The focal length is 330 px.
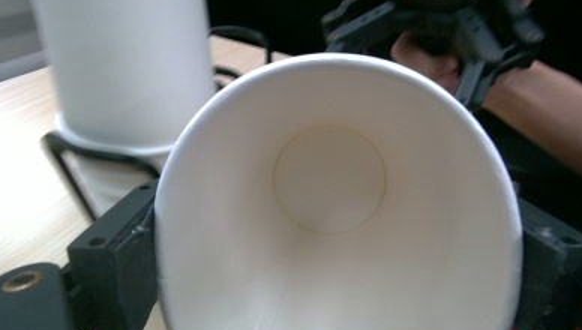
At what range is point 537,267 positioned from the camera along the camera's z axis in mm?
65

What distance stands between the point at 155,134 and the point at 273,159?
73 millimetres

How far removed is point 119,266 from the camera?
0.061 meters

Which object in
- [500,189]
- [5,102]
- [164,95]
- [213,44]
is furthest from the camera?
[213,44]

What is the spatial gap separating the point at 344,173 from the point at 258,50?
1.814ft

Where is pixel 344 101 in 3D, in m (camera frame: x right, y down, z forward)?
(0.014, -0.017, 0.086)

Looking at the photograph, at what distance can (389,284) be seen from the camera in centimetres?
9.4

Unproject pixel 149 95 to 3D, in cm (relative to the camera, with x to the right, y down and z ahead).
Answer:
(-6.5, -3.2, 14.7)

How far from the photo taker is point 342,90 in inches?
3.14

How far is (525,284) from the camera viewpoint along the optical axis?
0.223 feet

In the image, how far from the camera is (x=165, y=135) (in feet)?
0.521

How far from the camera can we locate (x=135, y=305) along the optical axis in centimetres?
6.7

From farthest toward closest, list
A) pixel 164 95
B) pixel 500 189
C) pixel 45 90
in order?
pixel 45 90 → pixel 164 95 → pixel 500 189

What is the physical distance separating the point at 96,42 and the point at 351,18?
16.6 centimetres

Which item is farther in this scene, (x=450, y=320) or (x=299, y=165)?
(x=299, y=165)

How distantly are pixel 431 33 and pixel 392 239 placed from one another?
169 millimetres

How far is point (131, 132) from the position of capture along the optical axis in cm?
15.2

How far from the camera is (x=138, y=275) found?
0.222 feet

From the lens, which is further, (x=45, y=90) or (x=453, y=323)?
(x=45, y=90)

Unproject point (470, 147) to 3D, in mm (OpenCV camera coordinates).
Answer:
(38, -4, 69)

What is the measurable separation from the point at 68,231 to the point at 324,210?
0.241 metres

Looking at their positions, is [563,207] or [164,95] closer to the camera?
[164,95]

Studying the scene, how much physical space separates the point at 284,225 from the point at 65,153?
0.406ft
